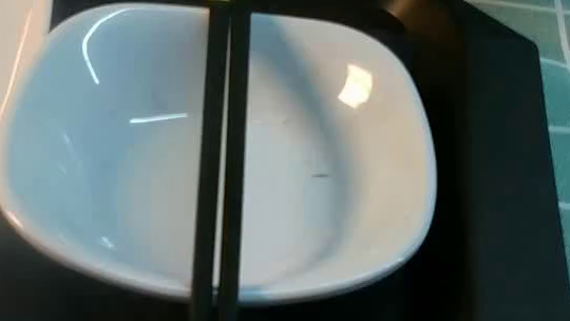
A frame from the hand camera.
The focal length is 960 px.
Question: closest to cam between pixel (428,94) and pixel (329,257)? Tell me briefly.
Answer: Going with pixel (329,257).

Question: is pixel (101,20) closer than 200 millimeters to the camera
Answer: No

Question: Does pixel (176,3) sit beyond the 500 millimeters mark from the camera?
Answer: No

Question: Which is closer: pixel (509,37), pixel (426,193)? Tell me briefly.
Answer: Pixel (426,193) is the nearer one.

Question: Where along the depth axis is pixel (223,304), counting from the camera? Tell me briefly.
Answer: 237 millimeters from the camera.

